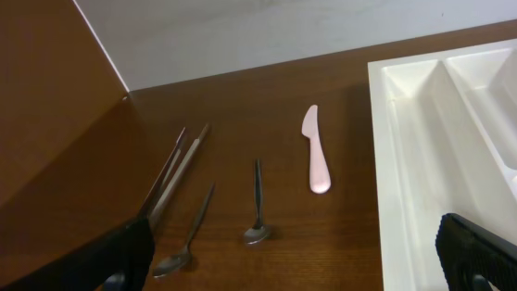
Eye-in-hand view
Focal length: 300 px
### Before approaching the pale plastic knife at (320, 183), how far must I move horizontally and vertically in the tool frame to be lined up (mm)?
right: 24 mm, then down: 122 mm

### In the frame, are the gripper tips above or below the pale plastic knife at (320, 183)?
below

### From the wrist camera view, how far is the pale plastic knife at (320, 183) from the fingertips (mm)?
224 mm

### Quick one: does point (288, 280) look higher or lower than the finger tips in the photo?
lower

